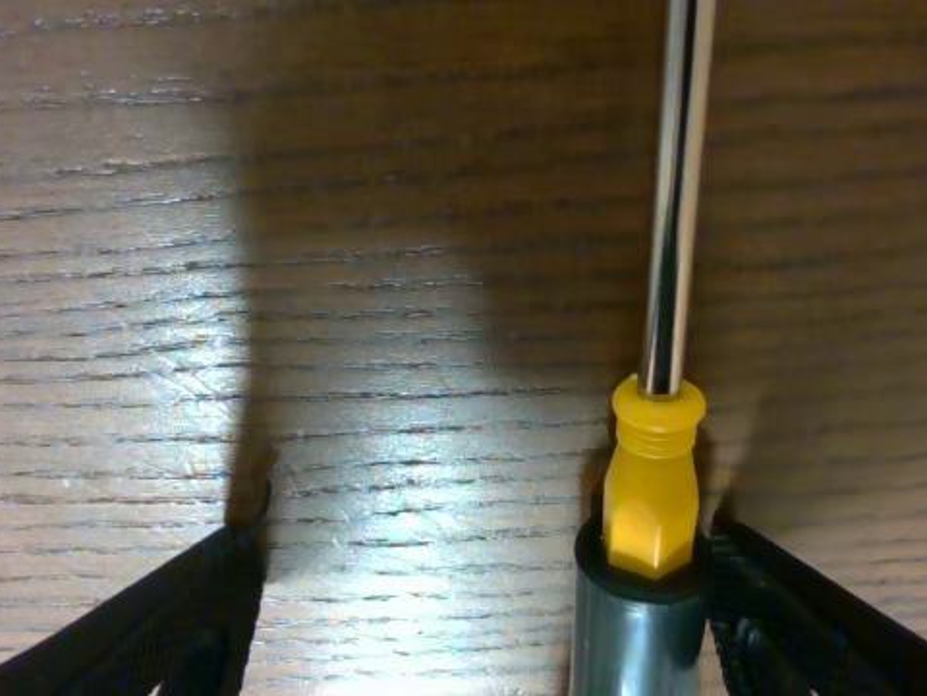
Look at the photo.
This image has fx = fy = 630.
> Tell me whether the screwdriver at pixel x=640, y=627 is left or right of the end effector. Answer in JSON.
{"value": "right"}
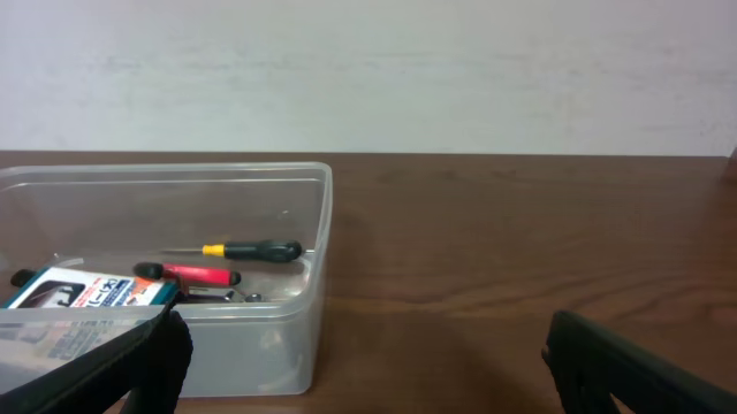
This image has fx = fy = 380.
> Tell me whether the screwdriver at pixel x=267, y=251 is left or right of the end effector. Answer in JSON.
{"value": "left"}
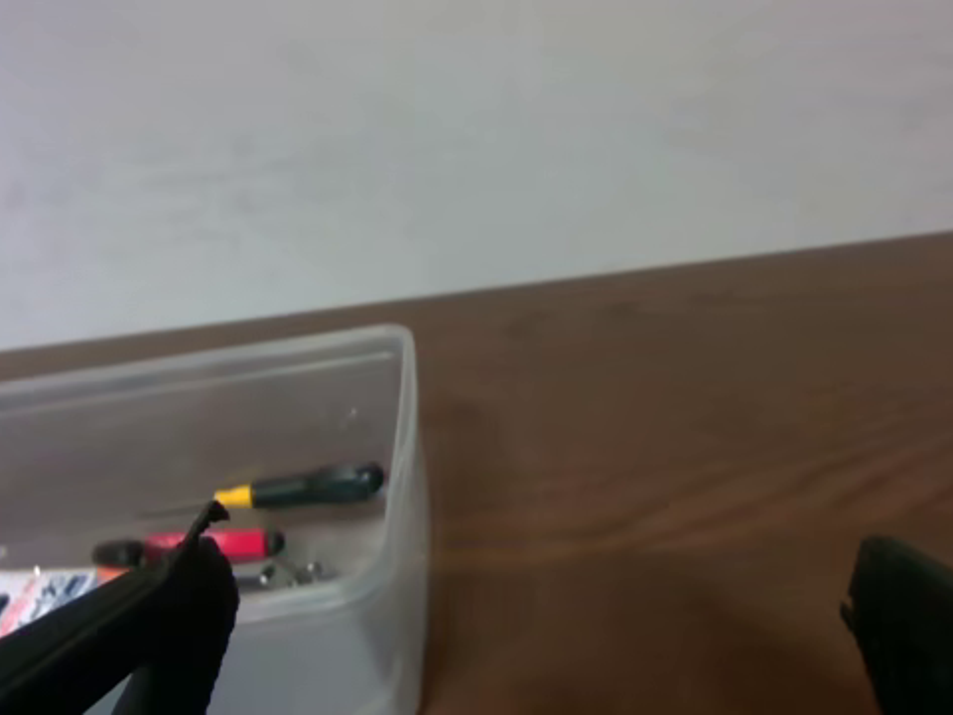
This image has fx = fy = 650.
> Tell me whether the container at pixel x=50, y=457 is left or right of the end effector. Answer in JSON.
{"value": "left"}
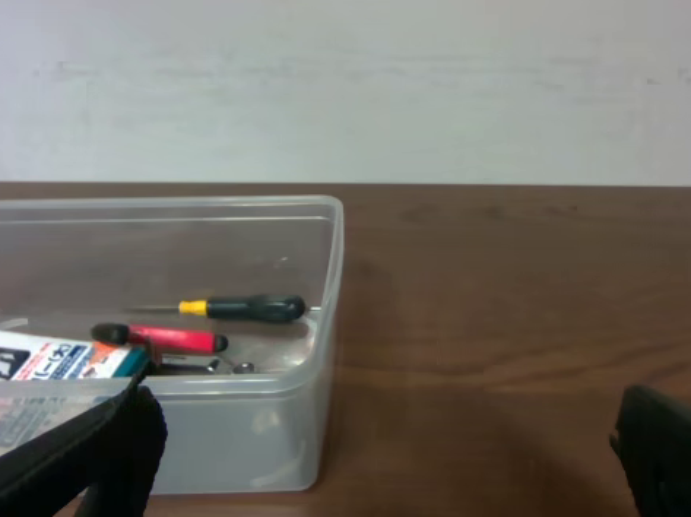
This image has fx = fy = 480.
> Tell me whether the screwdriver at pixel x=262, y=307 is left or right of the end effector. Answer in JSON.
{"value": "left"}
